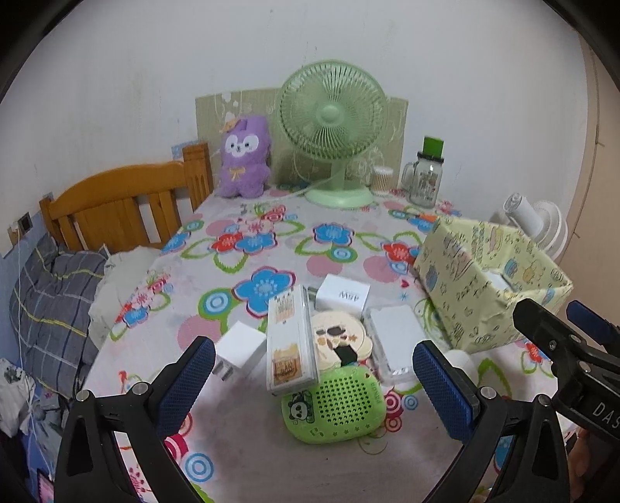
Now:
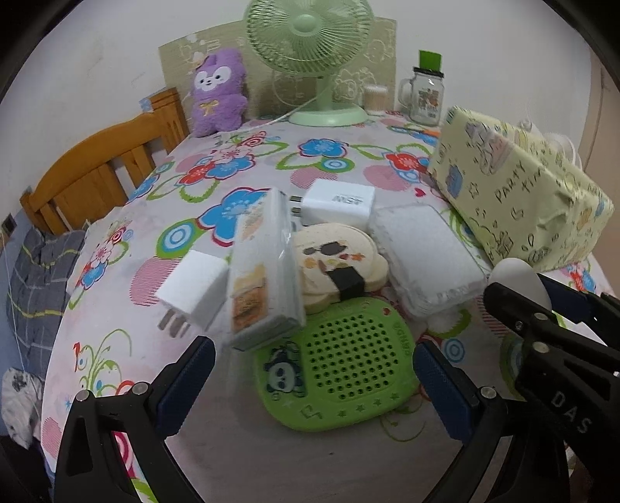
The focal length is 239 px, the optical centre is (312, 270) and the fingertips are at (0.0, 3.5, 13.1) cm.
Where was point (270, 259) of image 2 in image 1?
[301, 341]
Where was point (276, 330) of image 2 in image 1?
[302, 385]
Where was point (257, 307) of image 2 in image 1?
[293, 371]
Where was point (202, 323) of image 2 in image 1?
[245, 373]
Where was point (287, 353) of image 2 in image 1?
[303, 396]
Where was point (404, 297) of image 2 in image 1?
[379, 367]
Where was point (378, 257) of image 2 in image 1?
[366, 339]
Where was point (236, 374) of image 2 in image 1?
[268, 406]
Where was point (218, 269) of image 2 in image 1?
[260, 340]
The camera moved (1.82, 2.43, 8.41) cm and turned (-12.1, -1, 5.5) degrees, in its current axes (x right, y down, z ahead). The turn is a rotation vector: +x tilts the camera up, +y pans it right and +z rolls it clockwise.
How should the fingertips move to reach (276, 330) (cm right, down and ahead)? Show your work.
Match in image 1: (302, 385)
Lens distortion: small
With the camera's turn undone = (302, 385) rotated by (12.1, 1, -5.5) degrees = (315, 328)
Disparity in x = 315 − 276 = 39 px
Pixels from centre = 315 − 312 = 3 px
Depth = (focal length × move right − pixels from centre × move ahead) / disparity = (239 × 1.82 − 3 × 8.41) / 39 = (434.98 − 25.23) / 39 = 409.75 / 39 = 10.5 cm
Right of the camera = (x − centre x) × depth / focal length = (276 − 312) × 10.5 / 239 = -1.6 cm
Down from the camera = (y − centre y) × depth / focal length = (330 − 270) × 10.5 / 239 = 2.6 cm
From the fingertips = (right, down, depth) − fingertips = (-1.6, 2.6, 10.5) − (0.0, 3.5, 13.1) = (-1.6, -0.9, -2.6) cm
Would closing now pinch that exact spot? maybe
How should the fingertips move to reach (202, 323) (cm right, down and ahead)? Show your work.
Match in image 1: (245, 373)
Lens distortion: small
With the camera's turn undone = (245, 373) rotated by (12.1, 1, -5.5) degrees = (261, 322)
Disparity in x = 261 − 202 = 59 px
Pixels from centre = 261 − 312 = -51 px
Depth = (focal length × move right − pixels from centre × move ahead) / disparity = (239 × 1.82 − (-51) × 8.41) / 59 = (434.98 − (-428.91)) / 59 = 863.89 / 59 = 14.6 cm
Right of the camera ≈ -7.4 cm
Down from the camera ≈ 3.6 cm
From the fingertips = (right, down, depth) − fingertips = (-7.4, 3.6, 14.6) − (0.0, 3.5, 13.1) = (-7.4, 0.1, 1.5) cm
Would closing now pinch that exact spot? no
